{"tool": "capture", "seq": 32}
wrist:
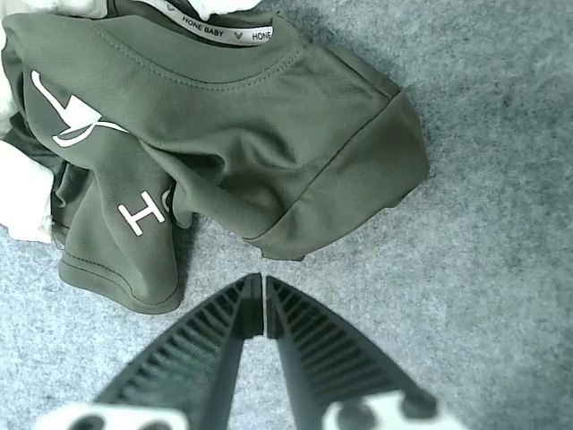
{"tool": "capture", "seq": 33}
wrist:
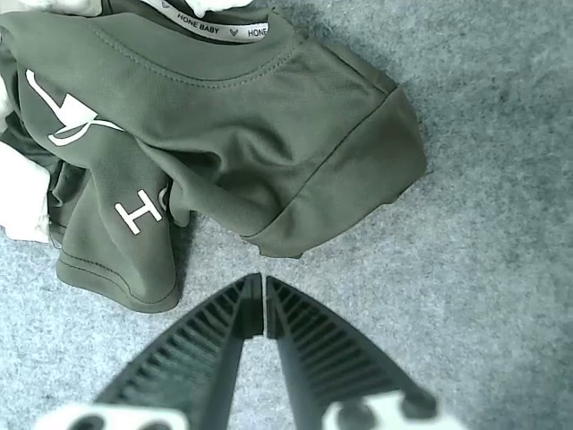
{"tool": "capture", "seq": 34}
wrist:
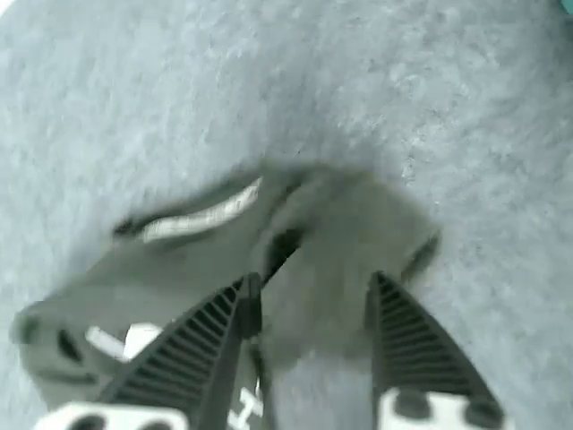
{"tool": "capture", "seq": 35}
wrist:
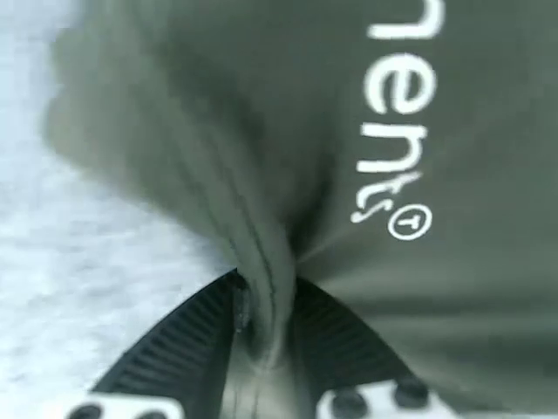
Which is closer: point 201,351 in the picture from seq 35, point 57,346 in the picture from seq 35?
point 201,351 in the picture from seq 35
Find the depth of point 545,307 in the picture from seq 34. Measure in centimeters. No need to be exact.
25
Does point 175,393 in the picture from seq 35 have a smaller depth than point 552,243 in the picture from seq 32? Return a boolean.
true
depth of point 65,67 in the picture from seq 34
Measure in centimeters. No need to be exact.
31
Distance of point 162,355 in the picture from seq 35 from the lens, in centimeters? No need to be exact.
9
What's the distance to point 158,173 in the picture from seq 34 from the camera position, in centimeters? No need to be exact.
29
